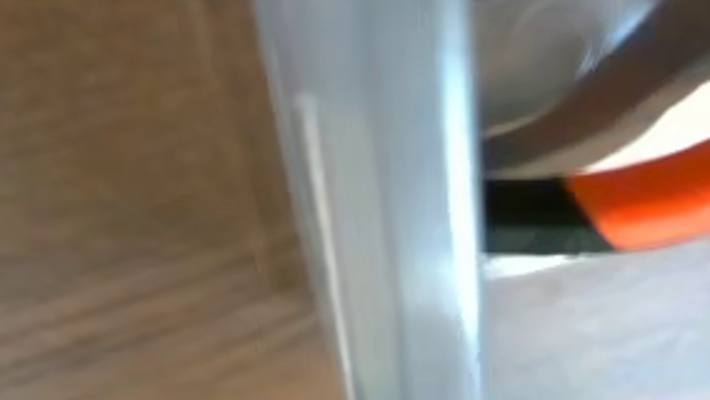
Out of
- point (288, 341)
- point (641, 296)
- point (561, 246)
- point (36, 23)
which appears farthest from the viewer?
point (641, 296)

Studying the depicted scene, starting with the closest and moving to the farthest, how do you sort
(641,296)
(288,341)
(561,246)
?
(561,246) < (288,341) < (641,296)

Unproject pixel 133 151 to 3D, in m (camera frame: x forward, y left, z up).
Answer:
(0.145, 0.041, 0.009)

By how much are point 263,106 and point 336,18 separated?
2.1cm

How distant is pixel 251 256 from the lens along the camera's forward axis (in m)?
0.164

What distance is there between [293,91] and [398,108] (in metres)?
0.021

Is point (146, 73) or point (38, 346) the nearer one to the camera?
point (146, 73)

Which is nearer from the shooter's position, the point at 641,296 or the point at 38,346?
the point at 38,346

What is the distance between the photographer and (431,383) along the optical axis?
19.6 cm

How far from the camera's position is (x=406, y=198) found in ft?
0.551

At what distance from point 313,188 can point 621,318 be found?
0.089 meters

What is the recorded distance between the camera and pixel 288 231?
0.163 meters

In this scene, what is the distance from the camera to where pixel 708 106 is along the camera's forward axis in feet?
0.587

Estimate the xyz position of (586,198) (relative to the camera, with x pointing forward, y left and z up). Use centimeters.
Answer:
(15.2, -4.1, 0.0)

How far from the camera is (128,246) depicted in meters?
0.154

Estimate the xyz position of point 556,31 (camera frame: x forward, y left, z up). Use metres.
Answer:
(0.160, -0.038, 0.032)

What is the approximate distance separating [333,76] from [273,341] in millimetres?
61

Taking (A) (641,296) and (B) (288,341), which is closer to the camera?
(B) (288,341)

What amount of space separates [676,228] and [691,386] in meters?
0.088

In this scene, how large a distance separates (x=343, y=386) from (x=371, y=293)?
0.084ft

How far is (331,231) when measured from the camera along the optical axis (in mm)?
166

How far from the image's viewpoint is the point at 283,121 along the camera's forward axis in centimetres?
15.1

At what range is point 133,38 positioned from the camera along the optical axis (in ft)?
0.442
